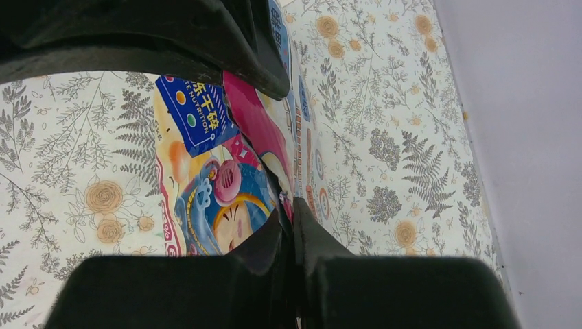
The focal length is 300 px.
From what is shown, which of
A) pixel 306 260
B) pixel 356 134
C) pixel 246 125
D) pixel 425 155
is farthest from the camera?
pixel 425 155

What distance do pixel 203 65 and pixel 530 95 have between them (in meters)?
0.540

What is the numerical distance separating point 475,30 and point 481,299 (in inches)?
24.89

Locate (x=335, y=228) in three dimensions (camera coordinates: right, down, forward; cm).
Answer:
(6.1, 8.9, 43.7)

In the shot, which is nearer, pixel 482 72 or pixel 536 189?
pixel 536 189

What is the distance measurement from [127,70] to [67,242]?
0.335m

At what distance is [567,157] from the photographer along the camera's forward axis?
42.6 centimetres

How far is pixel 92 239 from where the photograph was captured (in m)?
0.342

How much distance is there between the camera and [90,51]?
7.5cm

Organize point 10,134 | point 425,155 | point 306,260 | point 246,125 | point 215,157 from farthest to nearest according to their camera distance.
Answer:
point 425,155 > point 10,134 > point 215,157 > point 246,125 > point 306,260

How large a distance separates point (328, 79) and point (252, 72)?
374 millimetres

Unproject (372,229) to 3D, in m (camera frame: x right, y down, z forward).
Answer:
(0.121, 0.096, 0.456)

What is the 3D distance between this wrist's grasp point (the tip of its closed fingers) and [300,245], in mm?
61

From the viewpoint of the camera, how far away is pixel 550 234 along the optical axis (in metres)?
0.465

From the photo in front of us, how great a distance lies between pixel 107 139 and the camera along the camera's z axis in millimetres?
363

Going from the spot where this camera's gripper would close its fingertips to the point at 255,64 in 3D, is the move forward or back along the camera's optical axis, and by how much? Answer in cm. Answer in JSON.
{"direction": "back", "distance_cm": 3.4}

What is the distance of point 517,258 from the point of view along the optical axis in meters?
0.521

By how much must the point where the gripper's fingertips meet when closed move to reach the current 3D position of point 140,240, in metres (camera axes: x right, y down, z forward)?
(-0.185, 0.069, 0.208)

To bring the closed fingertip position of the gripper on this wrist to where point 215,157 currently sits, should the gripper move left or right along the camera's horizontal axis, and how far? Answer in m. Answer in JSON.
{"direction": "left", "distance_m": 0.056}

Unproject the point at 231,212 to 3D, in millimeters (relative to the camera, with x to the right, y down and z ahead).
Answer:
(-41, 30, 197)

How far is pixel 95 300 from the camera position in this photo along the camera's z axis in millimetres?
31

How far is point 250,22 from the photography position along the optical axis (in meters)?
0.117

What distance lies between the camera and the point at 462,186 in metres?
0.524

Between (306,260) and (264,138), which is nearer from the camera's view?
(306,260)

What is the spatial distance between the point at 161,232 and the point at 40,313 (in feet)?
0.469

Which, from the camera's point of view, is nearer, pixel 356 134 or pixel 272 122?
pixel 272 122

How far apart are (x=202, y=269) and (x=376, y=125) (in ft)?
1.586
